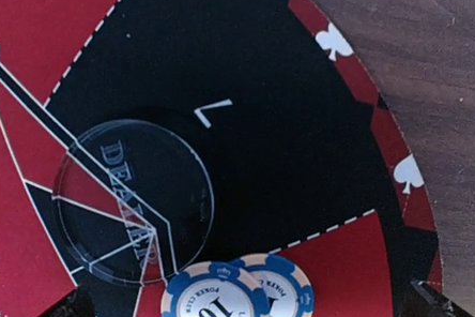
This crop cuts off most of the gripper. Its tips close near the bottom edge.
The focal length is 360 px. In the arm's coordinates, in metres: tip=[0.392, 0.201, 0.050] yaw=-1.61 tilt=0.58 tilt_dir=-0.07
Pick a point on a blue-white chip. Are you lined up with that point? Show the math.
Blue-white chip: pixel (213, 306)
Going straight down, the gripper lands at: (250, 287)
Error right in the image ≈ -0.014 m
Error up in the image ≈ -0.009 m
Image right, in the arm's axes = (cos(yaw), sin(yaw)) = (cos(-1.61), sin(-1.61)) = (-0.039, -0.999)
Image up, in the arm's axes = (-sin(yaw), cos(yaw)) = (0.999, -0.039)
Move = error right × image right + error up × image up = -0.014 × (-0.039, -0.999) + (-0.009) × (0.999, -0.039) = (-0.008, 0.014) m
Target = tip + move = (0.392, 0.201) + (-0.008, 0.014) = (0.384, 0.215) m
Length of the move = √((-0.008)² + 0.014²) = 0.016 m
Lined up (within 0.02 m)? 0.016 < 0.02, so yes
